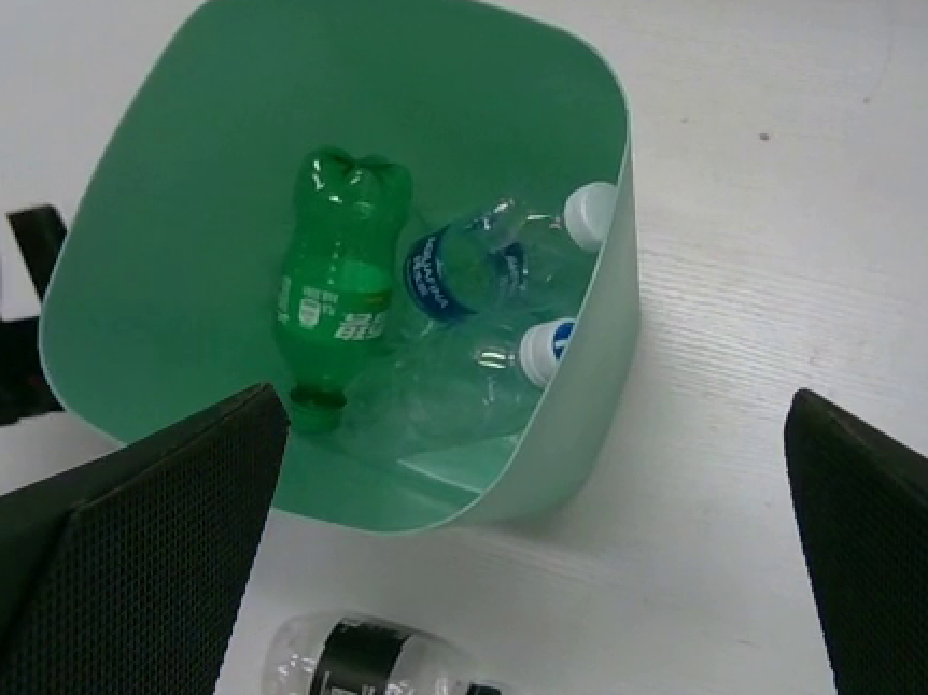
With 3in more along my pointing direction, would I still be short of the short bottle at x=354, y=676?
No.
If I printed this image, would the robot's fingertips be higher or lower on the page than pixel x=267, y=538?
Higher.
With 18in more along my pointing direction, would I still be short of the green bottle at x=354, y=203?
No.
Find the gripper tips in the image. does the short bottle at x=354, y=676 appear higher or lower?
Lower.
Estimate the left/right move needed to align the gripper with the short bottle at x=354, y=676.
11.2cm to the left.
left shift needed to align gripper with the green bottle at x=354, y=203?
Yes.
